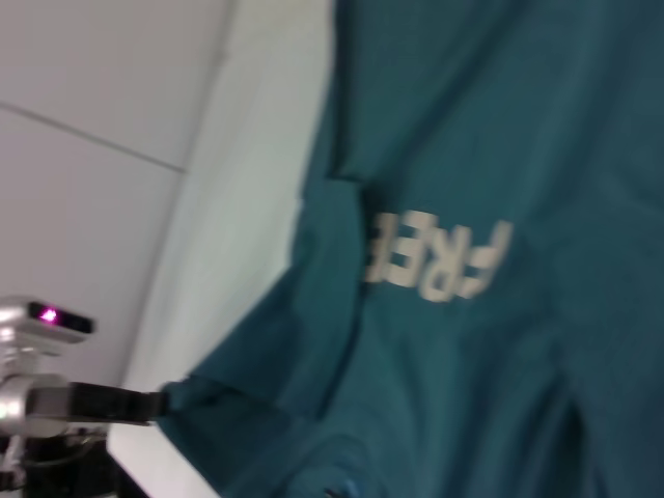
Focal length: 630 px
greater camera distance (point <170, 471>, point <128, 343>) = Point <128, 343>
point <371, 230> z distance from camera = 48 centimetres
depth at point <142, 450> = 78 centimetres
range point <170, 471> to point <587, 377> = 53 centimetres
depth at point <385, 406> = 41 centimetres
